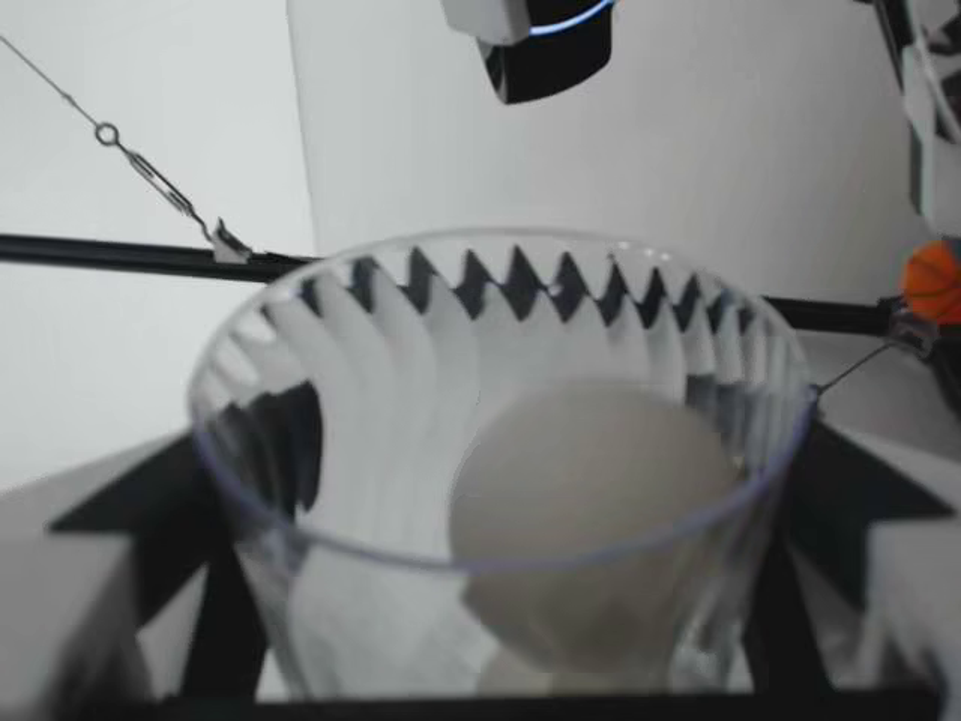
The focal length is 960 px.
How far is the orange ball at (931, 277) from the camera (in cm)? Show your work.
Physical size ~ 5.9 cm
Endpoints: (931, 244), (931, 320)
Size in the image = 320 - 244 = 76 px
Depth = focal length * physical size / size in the image = 960 * 5.9 / 76 = 74.5 cm
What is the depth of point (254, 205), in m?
0.849
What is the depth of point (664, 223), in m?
0.842
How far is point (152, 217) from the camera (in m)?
0.858
